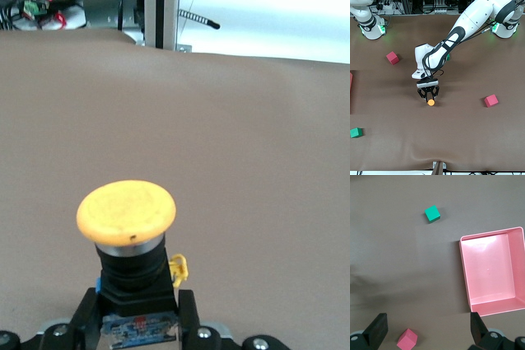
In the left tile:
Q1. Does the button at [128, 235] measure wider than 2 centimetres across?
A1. Yes.

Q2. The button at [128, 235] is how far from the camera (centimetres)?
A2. The camera is separated from the button at [128, 235] by 11 centimetres.

